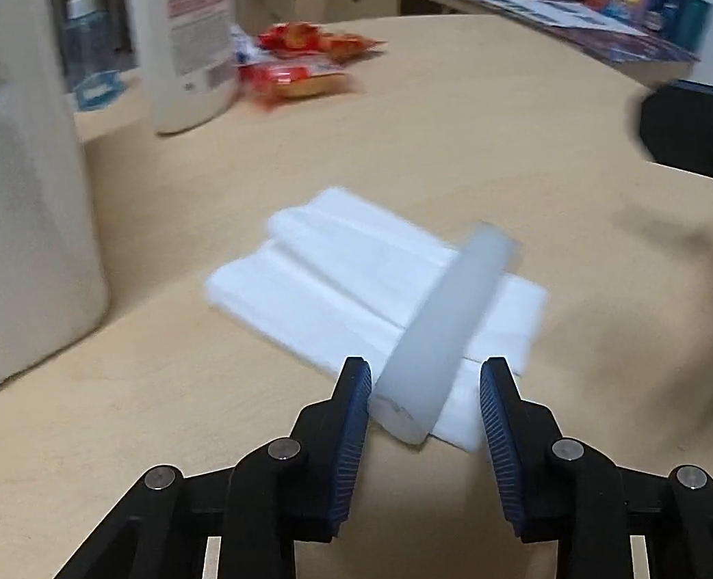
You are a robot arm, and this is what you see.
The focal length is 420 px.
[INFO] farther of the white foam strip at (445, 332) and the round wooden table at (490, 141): The round wooden table.
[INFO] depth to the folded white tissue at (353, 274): 15.8 centimeters.
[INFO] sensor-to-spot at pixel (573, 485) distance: 6.3 centimeters.
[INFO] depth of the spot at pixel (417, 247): 18.2 centimeters.
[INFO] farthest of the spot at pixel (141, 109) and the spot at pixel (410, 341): The spot at pixel (141, 109).
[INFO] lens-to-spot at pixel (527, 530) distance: 6.1 centimeters.
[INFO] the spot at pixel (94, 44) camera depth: 26.6 centimeters.
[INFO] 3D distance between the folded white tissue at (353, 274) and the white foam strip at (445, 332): 4.0 centimeters.
